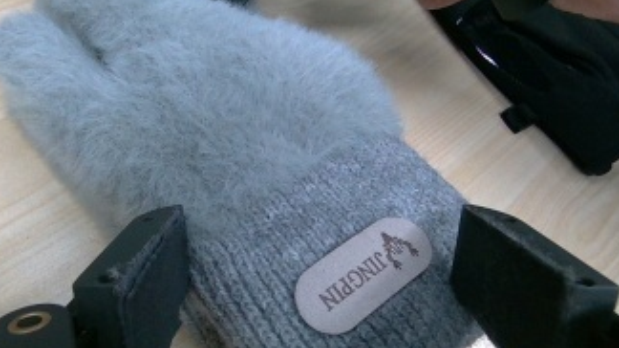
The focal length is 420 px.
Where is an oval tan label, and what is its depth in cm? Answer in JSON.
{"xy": [362, 276], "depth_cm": 9.6}
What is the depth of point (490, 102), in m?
0.226
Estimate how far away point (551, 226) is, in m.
0.196
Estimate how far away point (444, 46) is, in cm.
23.8
